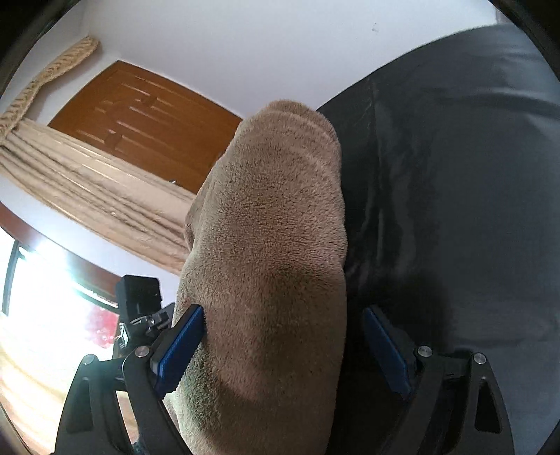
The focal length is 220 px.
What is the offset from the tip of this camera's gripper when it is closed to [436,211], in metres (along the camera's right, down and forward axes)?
(0.135, -0.067, 0.028)

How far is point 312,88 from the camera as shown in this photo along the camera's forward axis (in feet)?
3.926

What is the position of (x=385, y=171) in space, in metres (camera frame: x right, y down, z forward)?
(0.119, -0.087, 0.223)

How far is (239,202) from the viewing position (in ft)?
0.410

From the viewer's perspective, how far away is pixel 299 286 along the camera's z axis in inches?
4.30

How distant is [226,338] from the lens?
9.8 centimetres

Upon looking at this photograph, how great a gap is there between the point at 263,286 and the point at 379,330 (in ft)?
0.200

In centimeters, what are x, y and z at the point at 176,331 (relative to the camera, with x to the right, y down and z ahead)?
(-4.7, 3.7, 8.3)

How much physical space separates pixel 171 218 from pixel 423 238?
3.626 feet

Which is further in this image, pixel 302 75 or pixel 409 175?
pixel 302 75

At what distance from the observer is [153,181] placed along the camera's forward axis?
0.977 meters

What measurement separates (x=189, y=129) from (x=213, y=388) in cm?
167.4

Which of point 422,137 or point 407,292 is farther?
point 422,137

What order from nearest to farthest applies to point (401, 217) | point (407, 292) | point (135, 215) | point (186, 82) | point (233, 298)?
1. point (233, 298)
2. point (407, 292)
3. point (401, 217)
4. point (135, 215)
5. point (186, 82)

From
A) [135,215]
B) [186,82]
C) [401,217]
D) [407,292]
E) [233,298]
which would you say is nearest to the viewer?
[233,298]

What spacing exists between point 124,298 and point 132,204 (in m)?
0.860

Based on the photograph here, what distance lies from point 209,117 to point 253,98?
37.9 centimetres

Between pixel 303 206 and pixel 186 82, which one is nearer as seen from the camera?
pixel 303 206

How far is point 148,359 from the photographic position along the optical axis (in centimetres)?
6.3

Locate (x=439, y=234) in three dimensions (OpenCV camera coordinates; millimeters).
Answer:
(131, -10, 148)

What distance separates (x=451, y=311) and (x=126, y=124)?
170.7 centimetres

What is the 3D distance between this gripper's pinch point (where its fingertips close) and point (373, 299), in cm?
9.0

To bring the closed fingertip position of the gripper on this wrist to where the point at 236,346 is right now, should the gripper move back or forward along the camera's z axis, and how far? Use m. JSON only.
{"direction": "back", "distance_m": 0.033}

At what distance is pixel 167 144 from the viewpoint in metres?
1.200

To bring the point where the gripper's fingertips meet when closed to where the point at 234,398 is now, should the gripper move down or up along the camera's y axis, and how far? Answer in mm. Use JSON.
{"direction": "down", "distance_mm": 38}

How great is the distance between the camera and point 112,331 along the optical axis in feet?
4.270

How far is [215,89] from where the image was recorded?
134.5 centimetres
